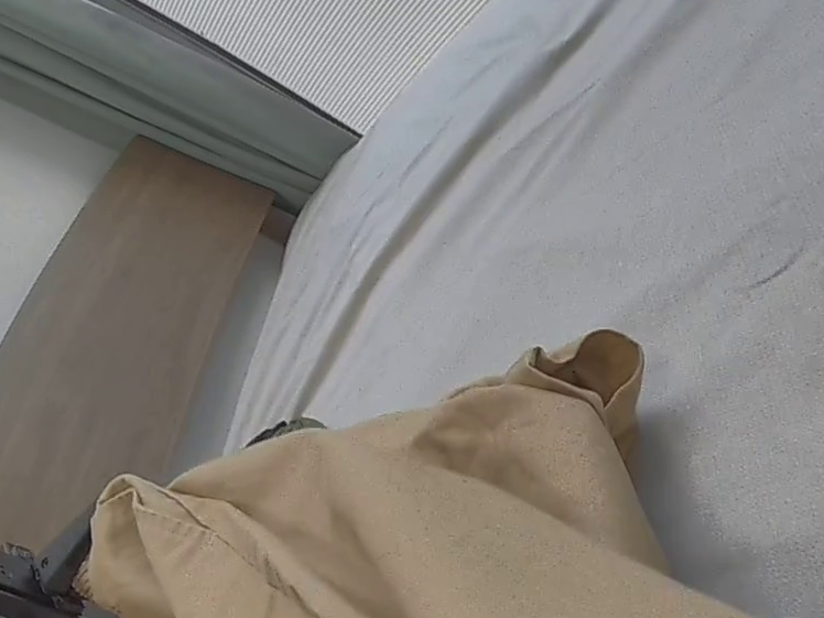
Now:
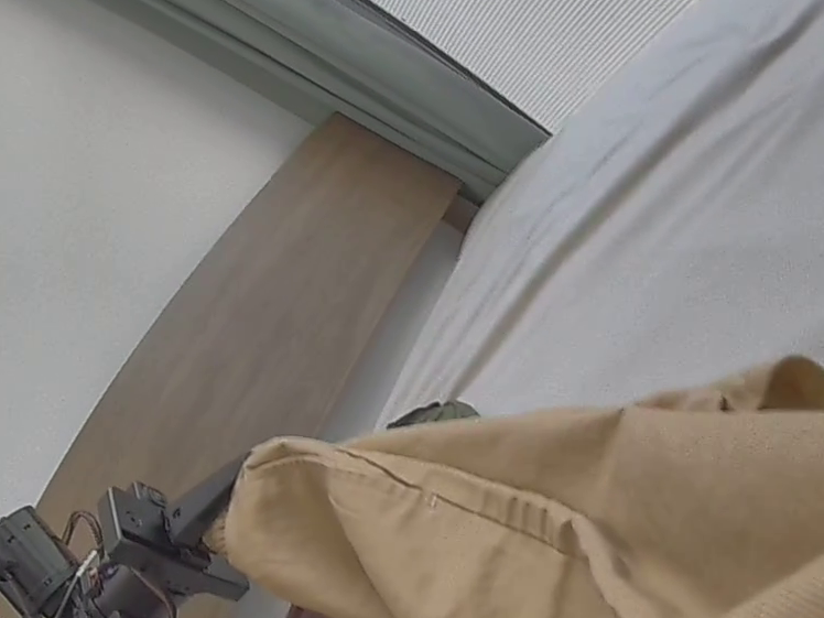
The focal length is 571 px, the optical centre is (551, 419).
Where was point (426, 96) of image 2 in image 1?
[232, 108]
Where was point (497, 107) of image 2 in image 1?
[303, 113]
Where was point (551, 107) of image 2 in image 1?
[359, 107]
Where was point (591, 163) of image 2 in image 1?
[402, 166]
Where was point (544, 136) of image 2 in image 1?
[354, 138]
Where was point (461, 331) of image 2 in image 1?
[295, 345]
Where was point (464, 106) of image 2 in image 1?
[271, 115]
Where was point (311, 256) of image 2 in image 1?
[131, 288]
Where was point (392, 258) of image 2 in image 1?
[215, 279]
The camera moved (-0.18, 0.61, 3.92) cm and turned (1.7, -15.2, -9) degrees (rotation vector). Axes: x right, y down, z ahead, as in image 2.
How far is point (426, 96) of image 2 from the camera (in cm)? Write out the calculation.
Same point in image 1: (232, 108)
Lens distortion: too large to triangulate
Depth by eye ≈ 121.8 cm
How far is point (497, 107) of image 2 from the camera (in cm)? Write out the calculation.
Same point in image 1: (303, 113)
Lens distortion: too large to triangulate
Depth by eye ≈ 126.2 cm
